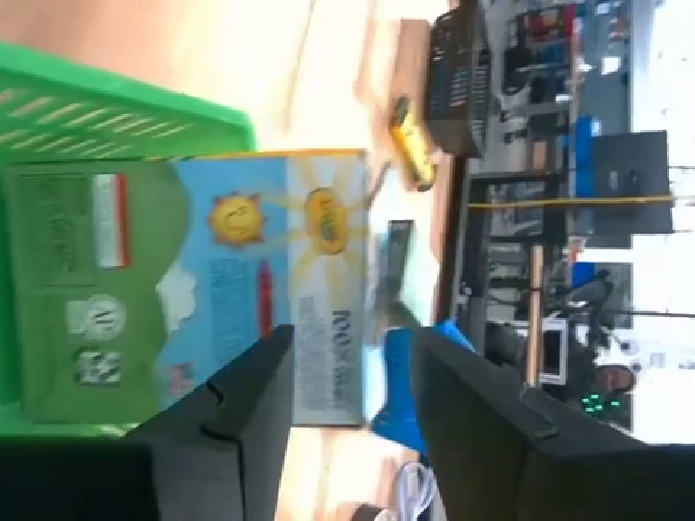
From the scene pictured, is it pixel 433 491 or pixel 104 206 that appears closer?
pixel 104 206

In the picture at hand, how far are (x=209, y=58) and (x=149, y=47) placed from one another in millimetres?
35

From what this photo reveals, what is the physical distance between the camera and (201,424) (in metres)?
0.060

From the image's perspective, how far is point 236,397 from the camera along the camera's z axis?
0.068 metres

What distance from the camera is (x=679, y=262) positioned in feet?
10.279

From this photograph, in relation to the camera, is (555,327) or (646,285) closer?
(555,327)

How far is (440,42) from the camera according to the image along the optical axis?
52.9 cm

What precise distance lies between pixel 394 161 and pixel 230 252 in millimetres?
336

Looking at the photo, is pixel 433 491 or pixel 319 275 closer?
pixel 319 275

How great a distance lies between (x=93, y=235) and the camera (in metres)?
0.129

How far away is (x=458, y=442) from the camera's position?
80 mm

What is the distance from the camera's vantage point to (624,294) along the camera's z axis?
3060 mm

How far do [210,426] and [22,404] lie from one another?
11.5cm

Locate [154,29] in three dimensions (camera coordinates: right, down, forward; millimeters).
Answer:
(-77, -91, 180)

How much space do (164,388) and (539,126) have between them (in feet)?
16.063

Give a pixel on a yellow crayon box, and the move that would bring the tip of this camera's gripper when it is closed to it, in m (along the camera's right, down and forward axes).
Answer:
(191, 275), offset (-0.046, -0.015, 0.018)

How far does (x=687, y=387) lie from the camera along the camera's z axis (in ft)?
8.940

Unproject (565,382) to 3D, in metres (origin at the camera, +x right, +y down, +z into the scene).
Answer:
(1.152, 0.651, 2.559)
